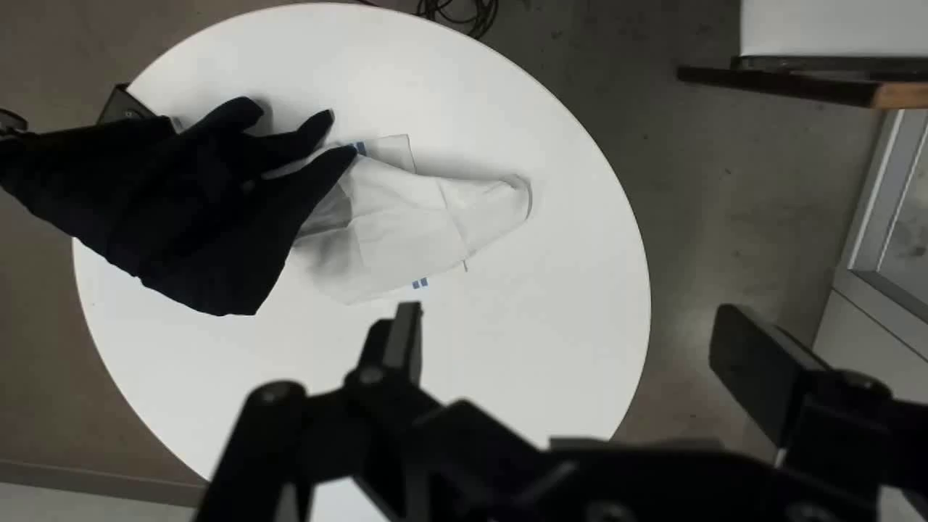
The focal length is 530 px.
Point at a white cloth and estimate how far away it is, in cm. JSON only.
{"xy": [397, 223], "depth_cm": 75.3}
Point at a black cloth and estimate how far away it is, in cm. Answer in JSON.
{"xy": [156, 193], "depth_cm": 56.5}
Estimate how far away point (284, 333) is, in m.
0.873
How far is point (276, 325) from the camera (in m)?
0.868
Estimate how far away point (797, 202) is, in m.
1.376
